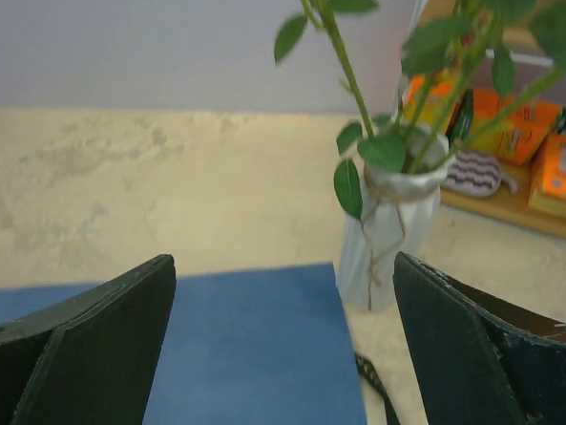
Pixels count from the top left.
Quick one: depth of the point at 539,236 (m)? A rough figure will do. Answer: 0.52
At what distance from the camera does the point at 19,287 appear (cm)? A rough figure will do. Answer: 50
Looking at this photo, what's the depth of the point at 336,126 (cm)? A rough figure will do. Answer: 68
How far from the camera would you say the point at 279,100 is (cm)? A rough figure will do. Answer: 70
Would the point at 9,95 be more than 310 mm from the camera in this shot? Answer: yes
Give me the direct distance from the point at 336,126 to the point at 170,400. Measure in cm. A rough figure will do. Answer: 50
